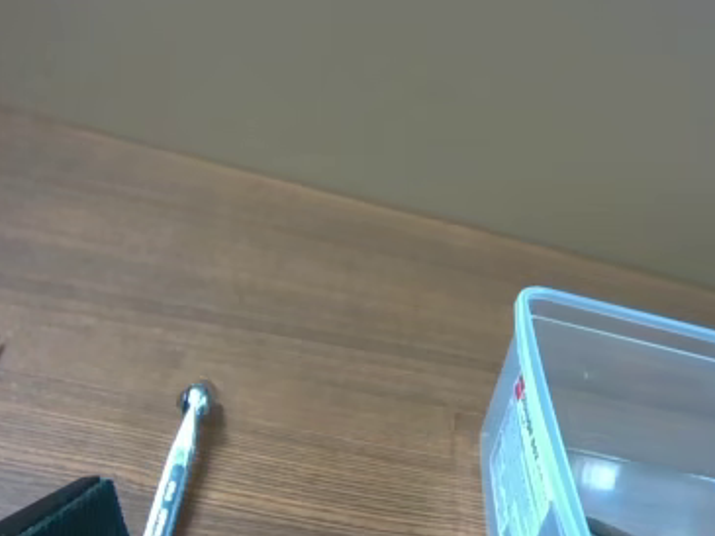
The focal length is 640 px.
**Am I to the right of the container at x=529, y=443, meaning I should slide left? Answer in JSON.**
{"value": false}

**The container at x=529, y=443: how far in front of the fingers, along the direction the hand points, in inches? A rough figure will do. Answer in JSON.**
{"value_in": 5}

